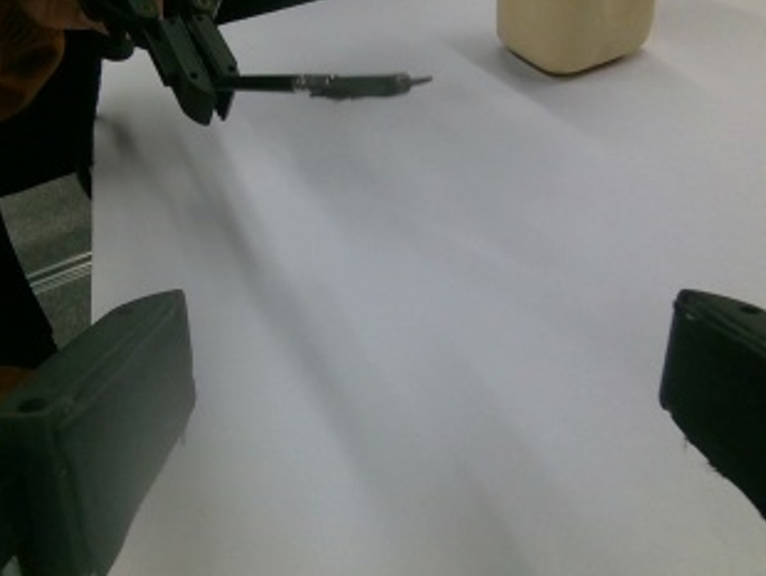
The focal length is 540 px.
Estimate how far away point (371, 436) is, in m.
0.197
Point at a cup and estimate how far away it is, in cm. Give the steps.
Location: (574, 21)
Opposite edges: (497, 29), (651, 29)
Size in pixels = 651 - 497 = 154 px
True size ~ 9.8 cm
Depth = focal length * true size / size in pixels = 540 * 9.8 / 154 = 34.4 cm
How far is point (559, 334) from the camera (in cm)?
21.5
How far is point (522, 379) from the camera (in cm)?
20.4
